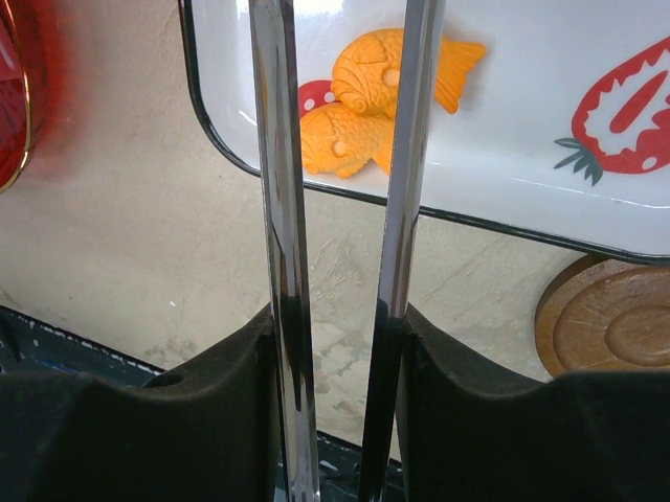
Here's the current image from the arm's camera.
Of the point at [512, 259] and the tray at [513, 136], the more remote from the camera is the point at [512, 259].
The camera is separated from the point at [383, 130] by 7.4 inches.
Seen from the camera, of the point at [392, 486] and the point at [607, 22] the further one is the point at [392, 486].
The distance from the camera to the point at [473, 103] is 7.1 inches.
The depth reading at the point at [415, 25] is 3.4 inches.
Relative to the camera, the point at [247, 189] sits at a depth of 9.9 inches.
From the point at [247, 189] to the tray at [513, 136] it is 6.0 inches.
